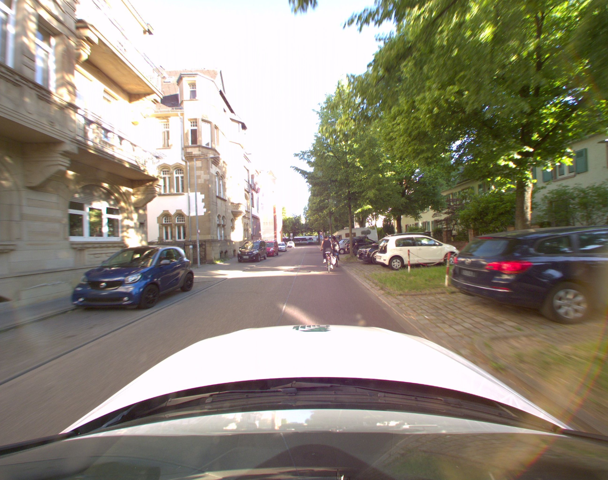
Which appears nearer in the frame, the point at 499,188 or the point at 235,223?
the point at 499,188

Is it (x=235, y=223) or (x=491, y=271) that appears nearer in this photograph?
(x=491, y=271)

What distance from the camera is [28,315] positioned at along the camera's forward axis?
16.6 ft

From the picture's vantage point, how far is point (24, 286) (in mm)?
5833

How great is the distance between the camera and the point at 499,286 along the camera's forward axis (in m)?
3.81

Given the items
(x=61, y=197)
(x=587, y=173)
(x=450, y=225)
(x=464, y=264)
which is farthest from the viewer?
(x=450, y=225)

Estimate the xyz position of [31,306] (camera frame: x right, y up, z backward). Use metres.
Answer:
(-7.09, -1.71, -5.82)

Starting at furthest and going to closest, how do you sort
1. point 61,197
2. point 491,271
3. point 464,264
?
1. point 61,197
2. point 464,264
3. point 491,271

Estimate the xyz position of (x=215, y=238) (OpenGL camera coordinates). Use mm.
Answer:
(-7387, -28, -18205)

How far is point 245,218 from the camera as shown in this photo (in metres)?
27.4

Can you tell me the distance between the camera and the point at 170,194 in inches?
676

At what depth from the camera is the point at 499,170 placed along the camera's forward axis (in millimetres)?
9254

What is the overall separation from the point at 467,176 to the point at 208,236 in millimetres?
17031

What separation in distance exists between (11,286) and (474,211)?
21.0 meters

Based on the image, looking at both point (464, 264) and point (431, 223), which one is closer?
point (464, 264)

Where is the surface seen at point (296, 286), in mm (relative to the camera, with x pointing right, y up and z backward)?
(-387, -1553, -7469)

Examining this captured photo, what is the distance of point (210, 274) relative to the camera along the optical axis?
1119cm

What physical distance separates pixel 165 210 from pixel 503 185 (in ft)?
67.9

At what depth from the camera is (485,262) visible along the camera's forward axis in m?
4.06

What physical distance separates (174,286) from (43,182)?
4.29m

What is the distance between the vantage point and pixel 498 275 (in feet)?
12.6

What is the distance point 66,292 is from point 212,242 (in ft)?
34.8

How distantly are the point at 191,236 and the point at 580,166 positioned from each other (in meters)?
25.6
